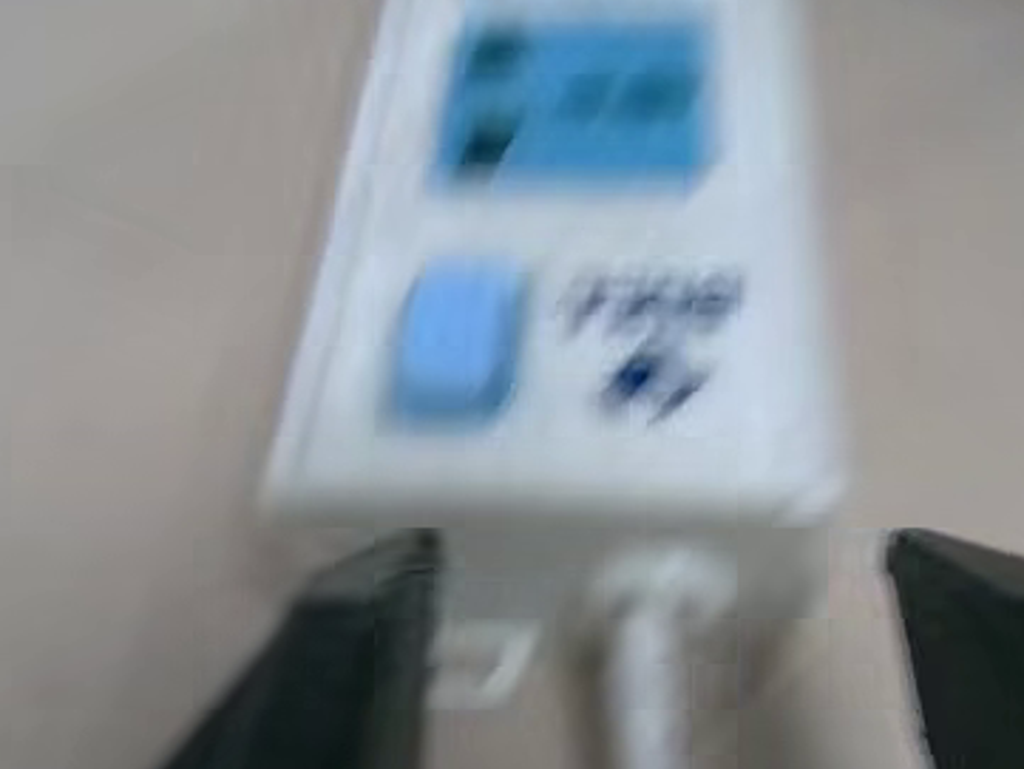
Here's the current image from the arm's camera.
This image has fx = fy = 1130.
- How wide does the hand have to open to take the blue switch at 463,310, in mm?
- around 14mm
